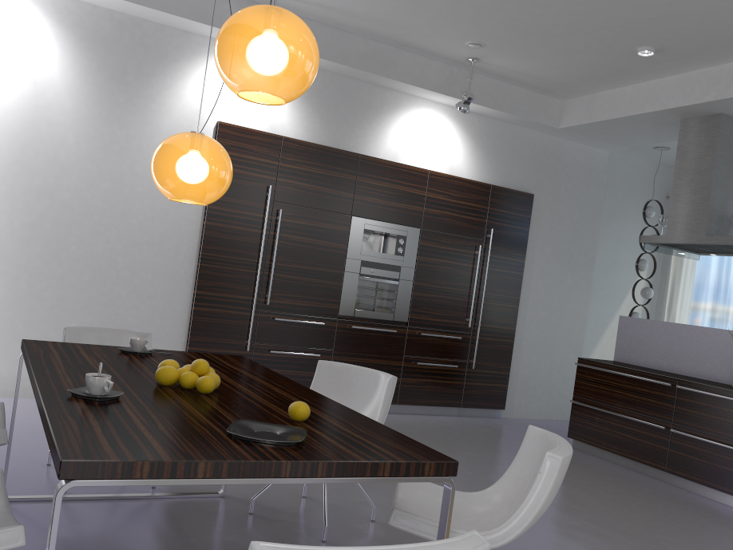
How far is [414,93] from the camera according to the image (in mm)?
7032

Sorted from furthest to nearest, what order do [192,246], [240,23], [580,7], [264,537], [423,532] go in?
[192,246] > [580,7] > [264,537] > [423,532] > [240,23]

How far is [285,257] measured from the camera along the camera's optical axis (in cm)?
649

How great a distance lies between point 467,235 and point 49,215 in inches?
159

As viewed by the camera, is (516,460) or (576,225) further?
(576,225)

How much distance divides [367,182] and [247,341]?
1.91 m

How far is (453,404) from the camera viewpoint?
295 inches

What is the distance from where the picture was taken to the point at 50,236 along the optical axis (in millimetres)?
5594

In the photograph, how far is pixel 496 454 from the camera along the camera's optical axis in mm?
5951

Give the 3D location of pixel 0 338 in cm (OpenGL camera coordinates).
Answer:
(-286, -50, -546)

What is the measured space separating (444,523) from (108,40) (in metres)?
5.03

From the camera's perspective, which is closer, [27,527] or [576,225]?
[27,527]

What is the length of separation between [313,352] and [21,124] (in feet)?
10.3

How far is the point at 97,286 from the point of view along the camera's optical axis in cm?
579

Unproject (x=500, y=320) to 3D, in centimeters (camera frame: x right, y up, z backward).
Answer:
(145, -49, -772)

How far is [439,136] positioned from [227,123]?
2.27m

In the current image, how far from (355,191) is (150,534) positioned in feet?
13.7

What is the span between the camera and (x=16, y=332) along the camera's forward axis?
551cm

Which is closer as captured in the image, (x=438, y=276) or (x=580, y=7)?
(x=580, y=7)

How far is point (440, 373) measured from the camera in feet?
24.2

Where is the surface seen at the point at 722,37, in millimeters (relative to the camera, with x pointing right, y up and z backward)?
(2706, 1810, -5454)

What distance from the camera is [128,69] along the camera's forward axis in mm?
5808

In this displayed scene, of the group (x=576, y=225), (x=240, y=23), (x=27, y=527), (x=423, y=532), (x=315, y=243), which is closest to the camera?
(x=240, y=23)
